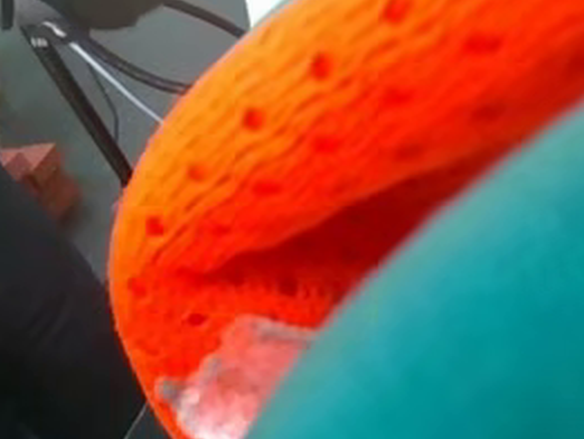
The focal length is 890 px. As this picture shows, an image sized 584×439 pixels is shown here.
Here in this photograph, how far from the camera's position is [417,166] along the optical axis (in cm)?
6.5

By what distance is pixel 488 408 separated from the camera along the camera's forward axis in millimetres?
55

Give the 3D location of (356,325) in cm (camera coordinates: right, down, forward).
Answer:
(0.4, 0.7, 5.9)

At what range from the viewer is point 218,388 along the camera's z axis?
67mm

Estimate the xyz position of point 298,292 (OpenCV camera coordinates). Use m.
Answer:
(0.000, 0.006, 0.067)

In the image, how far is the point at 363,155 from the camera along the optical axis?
0.065 metres

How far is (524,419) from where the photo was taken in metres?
0.054

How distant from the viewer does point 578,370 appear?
0.054 m

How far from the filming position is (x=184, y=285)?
0.219 feet

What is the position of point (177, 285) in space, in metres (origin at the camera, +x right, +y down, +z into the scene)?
(-0.009, 0.005, 0.067)

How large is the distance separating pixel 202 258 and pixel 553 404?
2.7cm

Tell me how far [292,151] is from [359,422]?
0.020 metres

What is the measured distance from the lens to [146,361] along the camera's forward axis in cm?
6.8

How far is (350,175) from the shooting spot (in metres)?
0.065

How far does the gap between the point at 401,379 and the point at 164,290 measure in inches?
0.80
